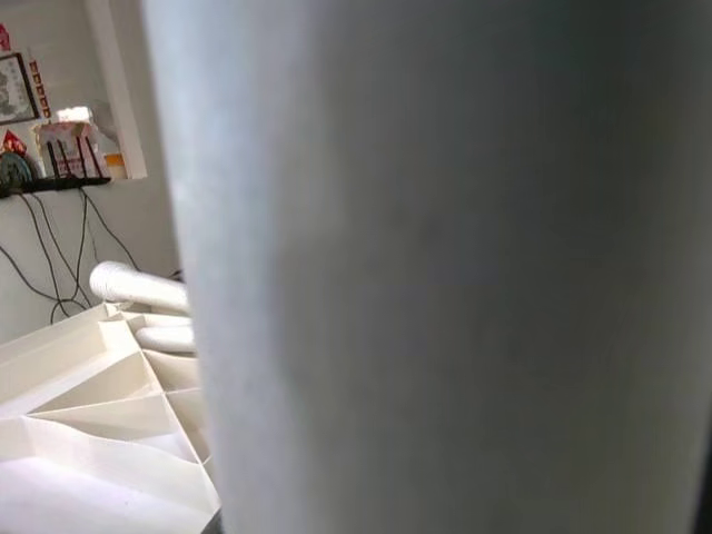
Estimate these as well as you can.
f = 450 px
> What distance is the spot at x=296, y=314 from the camera at? [centimeters]
approximately 7.6 cm
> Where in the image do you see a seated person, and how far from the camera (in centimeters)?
not in view
> Give a pixel on a leg, and its distance along the optical axis in centimeters.
x=444, y=267, 6.8 cm
